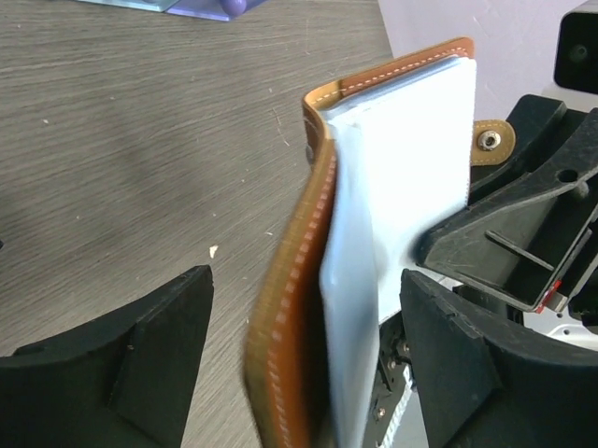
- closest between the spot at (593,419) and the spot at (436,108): The spot at (593,419).
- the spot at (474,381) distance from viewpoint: 8 cm.
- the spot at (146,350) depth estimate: 9 cm.
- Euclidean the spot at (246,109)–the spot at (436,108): 25 cm.
